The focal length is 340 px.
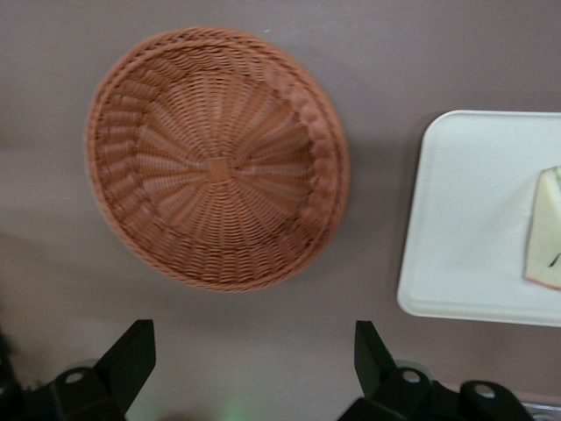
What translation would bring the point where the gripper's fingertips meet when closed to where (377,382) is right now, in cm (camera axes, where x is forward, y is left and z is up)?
(-5.1, -4.4, -0.3)

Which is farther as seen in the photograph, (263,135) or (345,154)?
(263,135)

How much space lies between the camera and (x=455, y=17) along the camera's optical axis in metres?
0.337

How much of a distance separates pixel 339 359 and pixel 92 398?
0.473 m

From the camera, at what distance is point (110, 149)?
0.388 m

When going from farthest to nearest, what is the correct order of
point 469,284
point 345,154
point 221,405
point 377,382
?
point 221,405, point 469,284, point 345,154, point 377,382

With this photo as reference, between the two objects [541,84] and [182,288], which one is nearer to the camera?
[541,84]

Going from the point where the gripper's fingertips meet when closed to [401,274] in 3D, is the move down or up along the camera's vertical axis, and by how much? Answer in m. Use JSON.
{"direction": "down", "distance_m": 0.024}

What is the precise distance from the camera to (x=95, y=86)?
402mm

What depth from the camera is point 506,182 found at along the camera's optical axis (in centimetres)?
38.9

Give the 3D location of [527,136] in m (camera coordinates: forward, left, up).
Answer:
(0.367, -0.266, 0.086)

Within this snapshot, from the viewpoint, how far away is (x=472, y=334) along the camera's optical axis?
1.542 ft

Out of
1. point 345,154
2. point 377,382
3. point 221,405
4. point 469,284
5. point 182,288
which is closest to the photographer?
point 377,382

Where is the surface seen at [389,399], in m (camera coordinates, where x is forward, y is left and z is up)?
(0.092, -0.029, -0.050)

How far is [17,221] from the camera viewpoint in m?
0.486

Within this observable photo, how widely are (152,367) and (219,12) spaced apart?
35.3 cm

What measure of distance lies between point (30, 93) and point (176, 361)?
0.434 m

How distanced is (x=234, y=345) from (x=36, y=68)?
17.76 inches

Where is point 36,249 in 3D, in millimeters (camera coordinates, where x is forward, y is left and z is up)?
(501, 366, -51)

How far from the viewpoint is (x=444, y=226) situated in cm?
41.6

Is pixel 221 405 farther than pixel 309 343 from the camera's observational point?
Yes

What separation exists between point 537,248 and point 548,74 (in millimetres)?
199

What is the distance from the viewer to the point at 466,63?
35.0cm

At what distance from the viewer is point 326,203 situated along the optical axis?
0.376 metres

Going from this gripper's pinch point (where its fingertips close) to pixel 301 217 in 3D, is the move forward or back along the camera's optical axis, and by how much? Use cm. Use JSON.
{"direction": "forward", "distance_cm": 25.2}

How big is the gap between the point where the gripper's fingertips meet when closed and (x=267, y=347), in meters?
0.386

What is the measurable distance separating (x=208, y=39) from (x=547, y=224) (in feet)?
1.405
